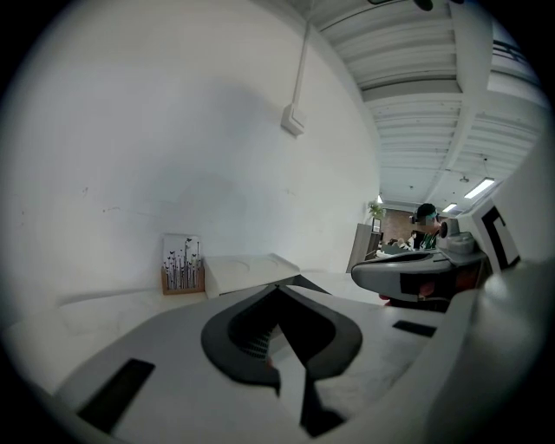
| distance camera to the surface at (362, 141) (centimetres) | 95.7 |
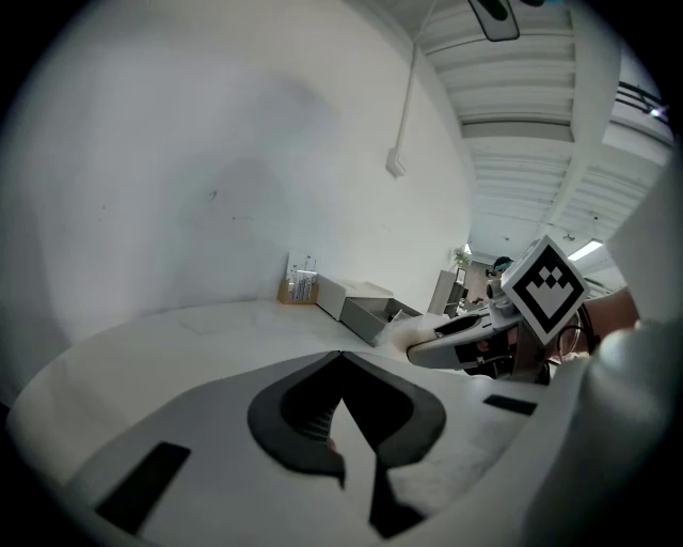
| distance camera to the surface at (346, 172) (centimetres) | 44.8 |
